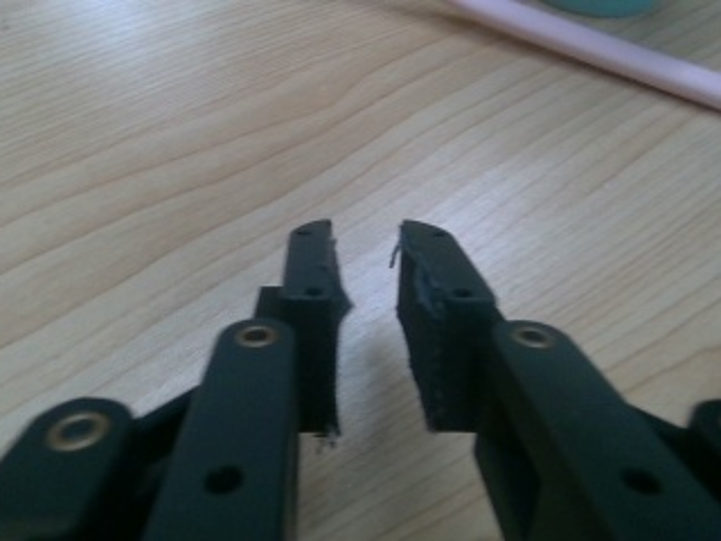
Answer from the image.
Operator: Could you figure out which of the point at (368, 219) and the point at (388, 32) is farther away?
Robot: the point at (388, 32)
Operator: I want to know how far the point at (706, 167) is from the camera.
Robot: approximately 6.4 inches
Operator: How much distance lies between the point at (388, 32) and the point at (546, 172), point to point?
Robot: approximately 3.0 inches
Operator: How far away from the viewer does the point at (546, 172) sit?
Robot: approximately 6.0 inches
Operator: How much distance separates the camera from the point at (559, 309)?
Robot: approximately 5.2 inches
Operator: So how far away from us is the point at (643, 260) in this picture?
Robot: approximately 5.6 inches
